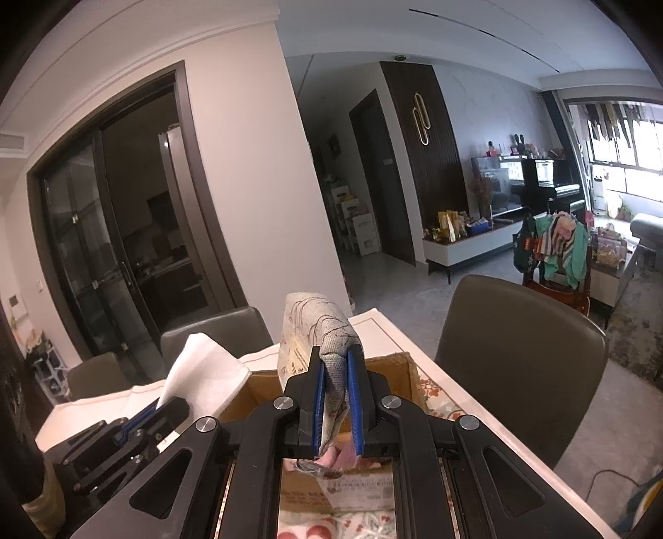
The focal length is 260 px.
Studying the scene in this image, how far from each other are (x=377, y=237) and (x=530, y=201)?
2288 millimetres

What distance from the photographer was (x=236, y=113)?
1.077m

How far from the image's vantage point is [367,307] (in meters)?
2.268

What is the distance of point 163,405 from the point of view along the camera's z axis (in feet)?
0.419

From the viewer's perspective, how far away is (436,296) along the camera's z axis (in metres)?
2.133

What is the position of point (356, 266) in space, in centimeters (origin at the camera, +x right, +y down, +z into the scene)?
(28.3, -24.9, 332.5)

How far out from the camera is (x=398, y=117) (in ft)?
6.569

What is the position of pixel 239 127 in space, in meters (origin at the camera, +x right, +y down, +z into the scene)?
(-0.512, -0.851, 1.109)

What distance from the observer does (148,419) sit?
112 mm

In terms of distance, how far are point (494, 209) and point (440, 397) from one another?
2861mm

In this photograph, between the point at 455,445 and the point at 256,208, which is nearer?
the point at 455,445

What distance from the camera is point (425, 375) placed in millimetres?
424

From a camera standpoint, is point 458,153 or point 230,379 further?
point 458,153

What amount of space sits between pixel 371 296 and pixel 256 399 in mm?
2183

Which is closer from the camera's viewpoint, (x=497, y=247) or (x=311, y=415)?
(x=311, y=415)

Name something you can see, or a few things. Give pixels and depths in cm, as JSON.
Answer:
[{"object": "chair", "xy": [517, 344], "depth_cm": 33.7}]

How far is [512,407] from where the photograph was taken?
1.032 ft

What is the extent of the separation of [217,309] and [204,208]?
0.696m
